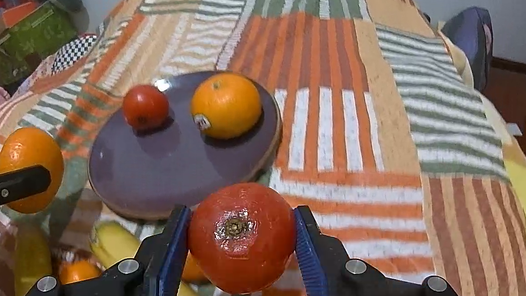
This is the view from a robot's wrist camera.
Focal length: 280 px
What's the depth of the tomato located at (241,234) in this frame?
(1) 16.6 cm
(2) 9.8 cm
2
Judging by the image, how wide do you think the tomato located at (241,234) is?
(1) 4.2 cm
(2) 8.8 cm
1
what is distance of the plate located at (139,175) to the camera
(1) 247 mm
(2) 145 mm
1
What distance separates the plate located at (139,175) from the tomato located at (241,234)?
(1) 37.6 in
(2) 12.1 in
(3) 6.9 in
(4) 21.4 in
3
